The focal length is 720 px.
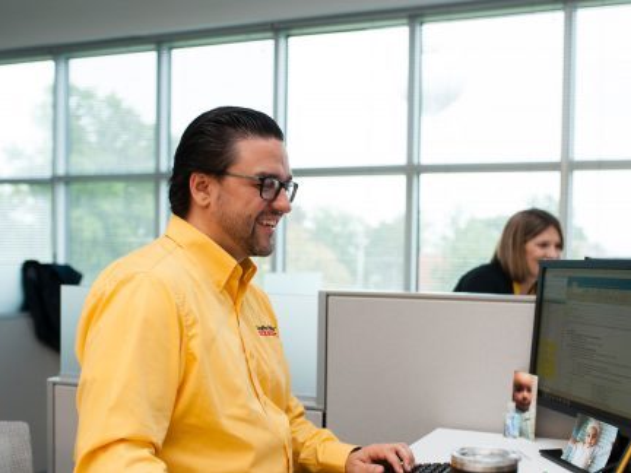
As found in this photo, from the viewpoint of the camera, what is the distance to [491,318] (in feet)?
5.64

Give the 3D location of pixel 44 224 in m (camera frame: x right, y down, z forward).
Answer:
(-2.14, -0.10, 5.86)

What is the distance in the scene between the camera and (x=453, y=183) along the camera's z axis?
4.51 m

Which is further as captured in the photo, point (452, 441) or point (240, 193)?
point (452, 441)

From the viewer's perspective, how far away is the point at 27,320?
13.6ft

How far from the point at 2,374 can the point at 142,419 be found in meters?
3.25

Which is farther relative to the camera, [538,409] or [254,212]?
[538,409]

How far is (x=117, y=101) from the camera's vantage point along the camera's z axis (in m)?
5.52

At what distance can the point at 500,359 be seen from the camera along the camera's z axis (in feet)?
5.62

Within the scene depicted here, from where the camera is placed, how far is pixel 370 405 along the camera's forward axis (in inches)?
73.8

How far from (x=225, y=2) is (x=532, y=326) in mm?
3888

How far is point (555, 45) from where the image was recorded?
13.8 ft

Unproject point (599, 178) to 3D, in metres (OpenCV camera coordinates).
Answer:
(1.66, -0.34, 4.14)

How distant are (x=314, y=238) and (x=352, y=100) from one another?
0.97 metres

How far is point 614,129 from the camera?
13.4 feet

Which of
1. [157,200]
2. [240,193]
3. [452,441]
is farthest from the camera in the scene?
[157,200]

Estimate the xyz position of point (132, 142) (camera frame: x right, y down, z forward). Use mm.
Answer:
(-1356, -699, 5442)

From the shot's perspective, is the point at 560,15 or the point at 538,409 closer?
the point at 538,409

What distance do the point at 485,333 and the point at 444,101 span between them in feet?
9.89

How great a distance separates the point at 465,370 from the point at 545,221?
1.25 m

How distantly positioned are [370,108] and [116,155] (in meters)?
2.03

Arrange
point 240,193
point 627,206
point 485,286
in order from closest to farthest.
point 240,193
point 485,286
point 627,206

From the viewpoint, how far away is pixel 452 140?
449cm
